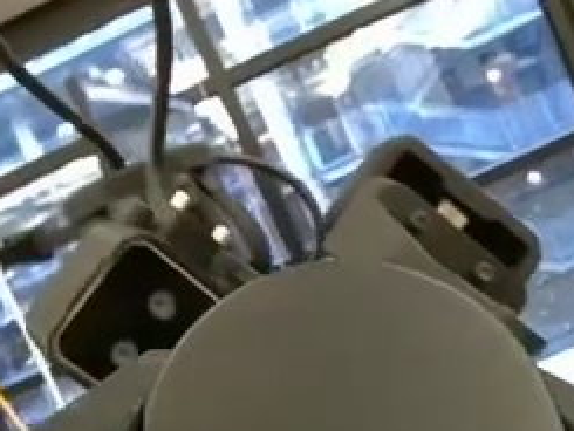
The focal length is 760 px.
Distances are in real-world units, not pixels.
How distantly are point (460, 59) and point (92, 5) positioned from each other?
1.60 m

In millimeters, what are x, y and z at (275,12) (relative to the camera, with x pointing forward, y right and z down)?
(3322, -54, -870)

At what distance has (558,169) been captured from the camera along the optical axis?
3431mm

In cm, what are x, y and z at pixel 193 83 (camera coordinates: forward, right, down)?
(331.8, -41.1, -57.1)

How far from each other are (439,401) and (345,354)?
0.037ft

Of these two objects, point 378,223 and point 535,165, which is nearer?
point 378,223

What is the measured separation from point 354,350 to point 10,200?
3385mm

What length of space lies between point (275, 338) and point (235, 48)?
332.6 cm

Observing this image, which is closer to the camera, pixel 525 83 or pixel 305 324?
pixel 305 324

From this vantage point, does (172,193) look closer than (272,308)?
No

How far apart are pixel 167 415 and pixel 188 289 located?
0.495ft

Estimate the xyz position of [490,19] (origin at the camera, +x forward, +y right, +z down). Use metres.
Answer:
(3.379, 0.883, -0.847)

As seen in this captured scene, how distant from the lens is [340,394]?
0.272 feet

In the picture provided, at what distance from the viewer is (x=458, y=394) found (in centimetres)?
8.3

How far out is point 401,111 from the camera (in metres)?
3.39

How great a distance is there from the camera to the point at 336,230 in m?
0.22

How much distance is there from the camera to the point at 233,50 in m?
3.32

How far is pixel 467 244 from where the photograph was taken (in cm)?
22.5

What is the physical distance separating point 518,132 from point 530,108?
11.3 centimetres

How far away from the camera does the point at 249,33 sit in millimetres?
3322

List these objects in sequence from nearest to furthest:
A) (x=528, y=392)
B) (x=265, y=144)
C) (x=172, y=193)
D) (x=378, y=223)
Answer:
(x=528, y=392) → (x=378, y=223) → (x=172, y=193) → (x=265, y=144)

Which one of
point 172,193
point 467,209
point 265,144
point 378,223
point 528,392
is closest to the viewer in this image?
point 528,392

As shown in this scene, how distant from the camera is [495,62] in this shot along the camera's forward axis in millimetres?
3401
